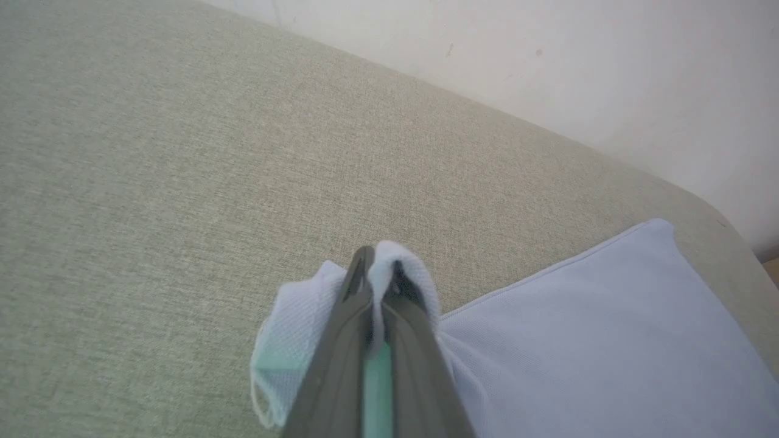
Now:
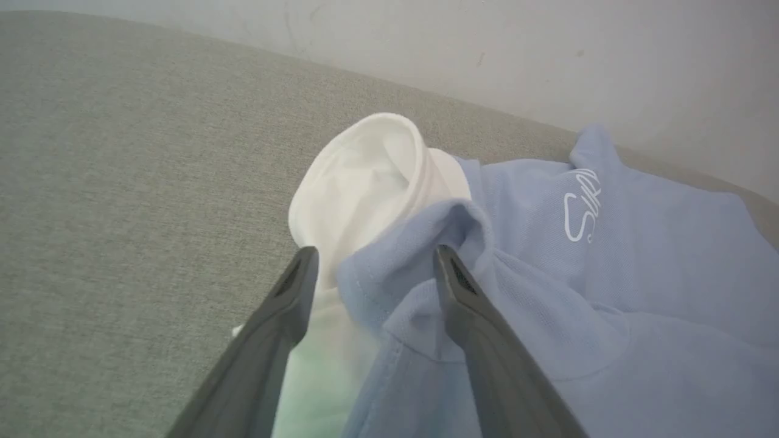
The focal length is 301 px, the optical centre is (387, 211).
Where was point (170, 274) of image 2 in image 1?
[137, 166]
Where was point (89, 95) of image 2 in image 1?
[81, 31]
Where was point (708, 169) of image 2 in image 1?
[655, 172]
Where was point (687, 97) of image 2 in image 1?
[634, 100]
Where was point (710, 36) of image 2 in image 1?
[653, 43]
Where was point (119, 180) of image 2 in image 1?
[101, 96]
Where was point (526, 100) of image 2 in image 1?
[489, 93]
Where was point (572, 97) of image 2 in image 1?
[531, 93]
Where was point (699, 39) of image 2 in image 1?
[643, 46]
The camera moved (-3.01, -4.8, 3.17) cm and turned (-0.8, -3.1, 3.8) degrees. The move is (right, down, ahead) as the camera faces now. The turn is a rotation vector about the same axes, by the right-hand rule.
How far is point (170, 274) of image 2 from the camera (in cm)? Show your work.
Match in image 1: (137, 166)
Lens distortion: too large to triangulate
Estimated depth ≈ 13.9 cm
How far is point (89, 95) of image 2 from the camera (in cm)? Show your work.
Match in image 1: (81, 31)
Lens distortion: too large to triangulate
Estimated depth ≈ 20.0 cm
